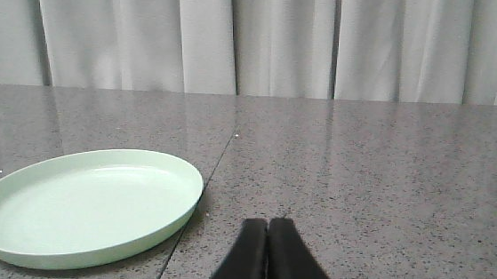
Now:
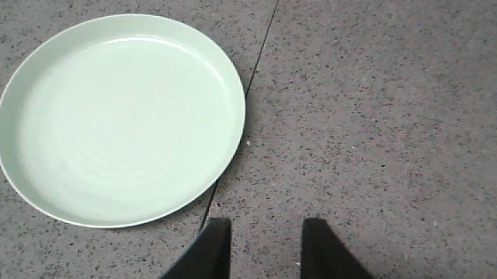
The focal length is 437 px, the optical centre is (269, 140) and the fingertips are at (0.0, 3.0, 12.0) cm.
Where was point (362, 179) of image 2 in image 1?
[314, 225]
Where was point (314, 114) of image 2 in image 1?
[263, 195]
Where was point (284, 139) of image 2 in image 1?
[239, 209]
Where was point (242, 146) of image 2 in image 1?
[202, 215]
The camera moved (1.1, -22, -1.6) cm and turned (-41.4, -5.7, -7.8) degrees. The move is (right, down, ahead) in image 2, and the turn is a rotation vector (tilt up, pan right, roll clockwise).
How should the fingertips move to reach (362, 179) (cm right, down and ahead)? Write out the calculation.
Match in image 1: (314, 225)
Lens distortion: small
Without the rotation = (314, 225) rotated by (41.4, 5.7, 7.8) degrees = (380, -106)
Parallax in y = -106 − 179 = -285 px
Pixels from centre = -106 − 140 = -246 px
Depth = (focal length × move down − pixels from centre × move ahead) ÷ parallax = (437 × (-22) − (-246) × (-1.6)) ÷ (-285) = (-9614 − 393.6) ÷ (-285) = -10007.6 ÷ (-285) = 35.1 cm
Right of the camera = (x − centre x) × depth ÷ focal length = (362 − 269) × 35.1 ÷ 437 = 7.5 cm
Down from the camera = (y − centre y) × depth ÷ focal length = (179 − 140) × 35.1 ÷ 437 = 3.1 cm
From the fingertips = (right, down, depth) − fingertips = (7.5, 3.1, 35.1) − (0.0, 3.0, 12.0) = (7.5, 0.1, 23.1) cm
Between the fingers? no
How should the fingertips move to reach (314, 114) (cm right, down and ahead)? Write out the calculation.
Match in image 1: (263, 195)
Lens distortion: small
Without the rotation = (263, 195) rotated by (41.4, 5.7, 7.8) degrees = (328, -155)
Parallax in y = -155 − 114 = -269 px
Pixels from centre = -155 − 140 = -295 px
Depth = (focal length × move down − pixels from centre × move ahead) ÷ parallax = (437 × (-22) − (-295) × (-1.6)) ÷ (-269) = (-9614 − 472) ÷ (-269) = -10086 ÷ (-269) = 37.5 cm
Right of the camera = (x − centre x) × depth ÷ focal length = (314 − 269) × 37.5 ÷ 437 = 3.9 cm
Down from the camera = (y − centre y) × depth ÷ focal length = (114 − 140) × 37.5 ÷ 437 = -2.2 cm
From the fingertips = (right, down, depth) − fingertips = (3.9, -2.2, 37.5) − (0.0, 3.0, 12.0) = (3.9, -5.2, 25.5) cm
Between the fingers? no
